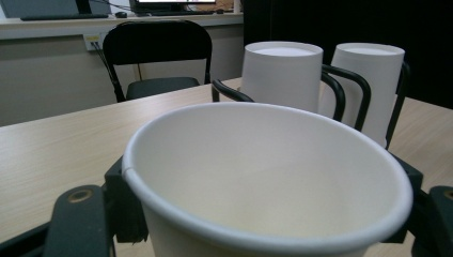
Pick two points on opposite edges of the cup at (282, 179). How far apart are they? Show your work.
True span ≈ 7.5 cm
Edges: (125, 179), (407, 179)
Apparent span = 407 - 125 = 282 px
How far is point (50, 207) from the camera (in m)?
0.235
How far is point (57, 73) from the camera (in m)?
1.271
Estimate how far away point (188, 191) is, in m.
0.094
